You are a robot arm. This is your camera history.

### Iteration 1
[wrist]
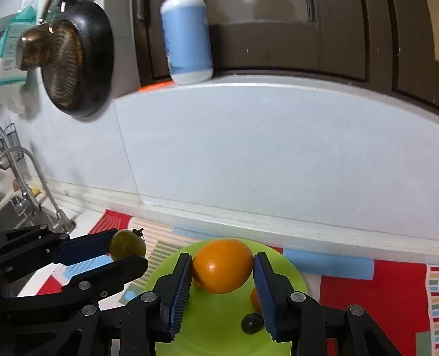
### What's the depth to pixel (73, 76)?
228 mm


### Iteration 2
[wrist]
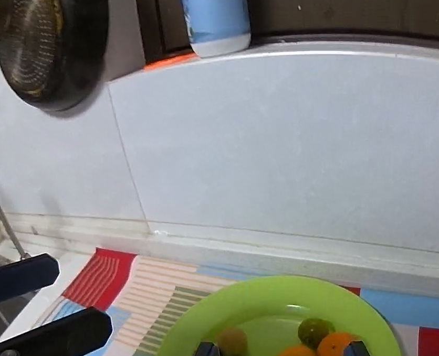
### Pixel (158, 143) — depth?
352 mm

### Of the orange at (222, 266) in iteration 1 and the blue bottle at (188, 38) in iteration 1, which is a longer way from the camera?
The blue bottle

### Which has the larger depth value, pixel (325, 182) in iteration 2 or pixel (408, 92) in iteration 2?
Pixel (325, 182) in iteration 2

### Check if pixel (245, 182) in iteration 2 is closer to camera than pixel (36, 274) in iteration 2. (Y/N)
N

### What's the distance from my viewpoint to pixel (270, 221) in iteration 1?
296 mm

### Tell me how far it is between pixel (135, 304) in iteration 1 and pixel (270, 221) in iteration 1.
257 mm

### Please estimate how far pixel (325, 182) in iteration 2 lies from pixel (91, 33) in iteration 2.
284 mm

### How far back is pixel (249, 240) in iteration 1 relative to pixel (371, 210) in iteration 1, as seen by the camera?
78 mm

